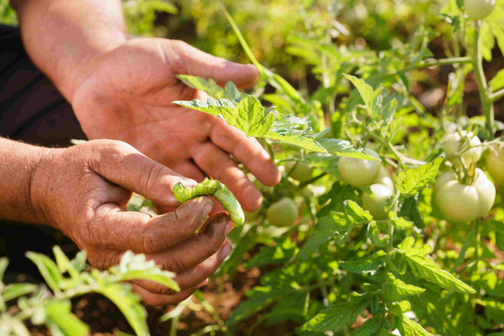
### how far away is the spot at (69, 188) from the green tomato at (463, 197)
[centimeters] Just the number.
39.6

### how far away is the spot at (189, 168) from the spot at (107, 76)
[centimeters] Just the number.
15.5

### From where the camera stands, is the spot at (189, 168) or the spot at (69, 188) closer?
spot at (69, 188)

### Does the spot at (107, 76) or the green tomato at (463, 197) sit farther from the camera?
spot at (107, 76)

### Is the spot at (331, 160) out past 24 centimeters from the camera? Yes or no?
yes

